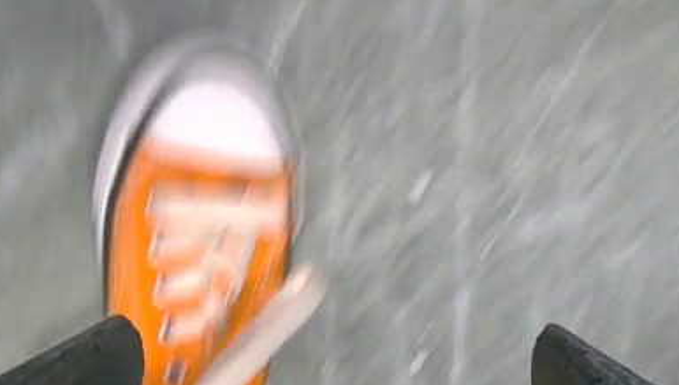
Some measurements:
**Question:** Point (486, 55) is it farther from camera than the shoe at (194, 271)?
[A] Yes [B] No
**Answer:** [A]

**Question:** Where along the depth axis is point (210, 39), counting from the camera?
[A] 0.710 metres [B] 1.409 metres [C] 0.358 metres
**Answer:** [C]

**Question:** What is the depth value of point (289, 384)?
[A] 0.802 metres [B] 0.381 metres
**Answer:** [B]

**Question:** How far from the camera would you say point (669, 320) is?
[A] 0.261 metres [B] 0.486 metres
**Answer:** [B]

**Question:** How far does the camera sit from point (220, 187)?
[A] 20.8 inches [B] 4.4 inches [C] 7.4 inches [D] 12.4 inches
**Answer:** [D]

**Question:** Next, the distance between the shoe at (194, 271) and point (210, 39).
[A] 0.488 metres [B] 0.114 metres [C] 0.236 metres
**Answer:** [B]

